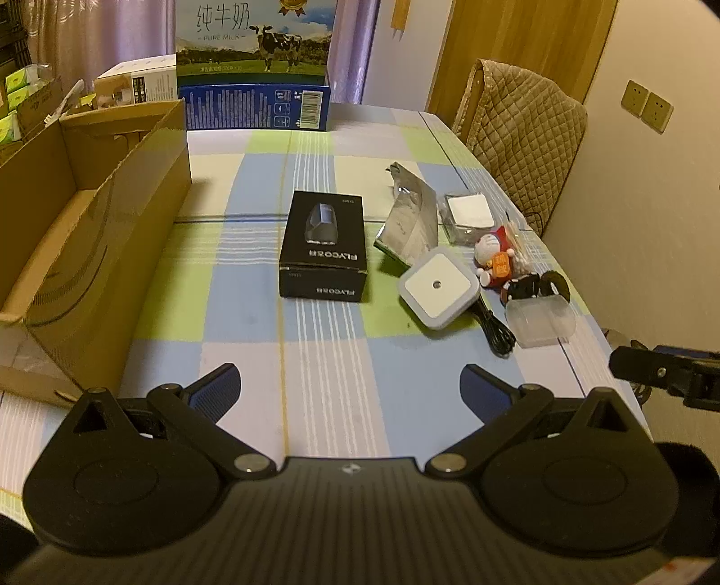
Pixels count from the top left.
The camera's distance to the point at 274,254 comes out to 35.4 centimetres.
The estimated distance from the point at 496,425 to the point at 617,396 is 4.2 centimetres.
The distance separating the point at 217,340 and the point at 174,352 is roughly 4.0 centimetres.
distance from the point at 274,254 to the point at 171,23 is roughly 150.3 centimetres
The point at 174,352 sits 25.5 centimetres from the camera.
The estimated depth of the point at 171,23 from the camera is 99.8 centimetres.
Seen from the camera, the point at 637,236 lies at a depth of 62.7 centimetres.
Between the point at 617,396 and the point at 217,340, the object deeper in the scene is the point at 217,340.
